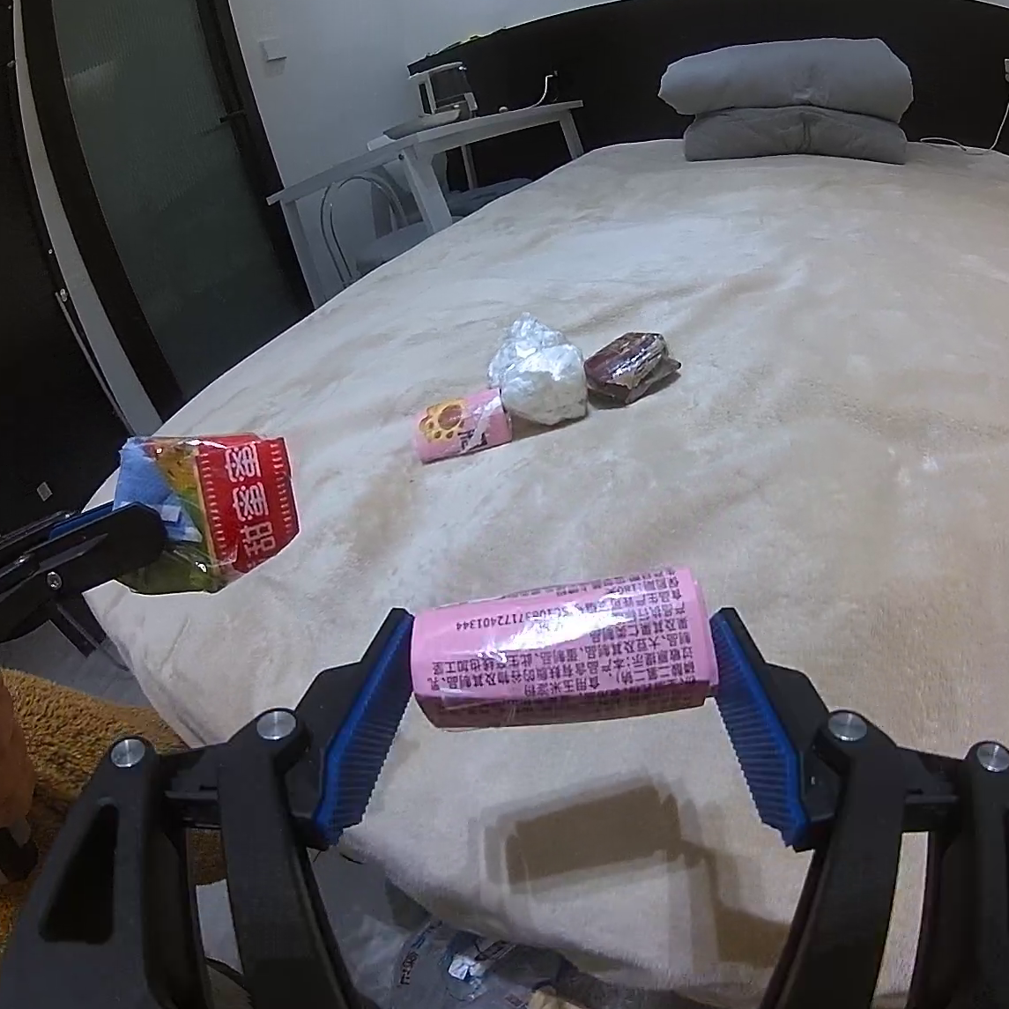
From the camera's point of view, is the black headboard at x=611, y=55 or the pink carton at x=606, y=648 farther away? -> black headboard
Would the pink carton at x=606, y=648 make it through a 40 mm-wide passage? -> Yes
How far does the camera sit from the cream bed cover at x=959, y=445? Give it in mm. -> 242
